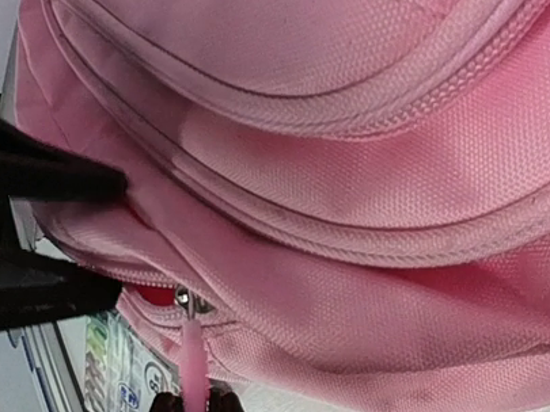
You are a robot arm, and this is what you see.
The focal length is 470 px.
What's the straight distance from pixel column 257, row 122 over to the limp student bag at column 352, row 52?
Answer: Around 27 mm
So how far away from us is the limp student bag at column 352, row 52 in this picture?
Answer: Around 88 mm
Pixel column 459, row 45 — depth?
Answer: Around 75 mm
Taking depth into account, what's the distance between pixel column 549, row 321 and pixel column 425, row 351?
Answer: Around 25 mm
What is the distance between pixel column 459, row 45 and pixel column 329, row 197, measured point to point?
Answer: Around 41 mm
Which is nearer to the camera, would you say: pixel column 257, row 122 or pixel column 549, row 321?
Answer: Pixel column 549, row 321
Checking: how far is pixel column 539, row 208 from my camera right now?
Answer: Around 74 mm
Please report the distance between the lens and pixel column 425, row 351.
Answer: Around 86 mm
